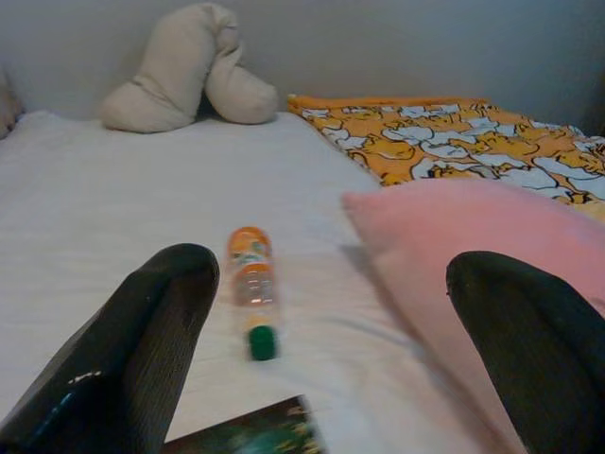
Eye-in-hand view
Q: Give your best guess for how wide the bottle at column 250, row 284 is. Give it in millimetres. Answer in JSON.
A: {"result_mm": 46}
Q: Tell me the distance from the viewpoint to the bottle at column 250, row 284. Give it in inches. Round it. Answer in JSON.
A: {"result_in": 17}
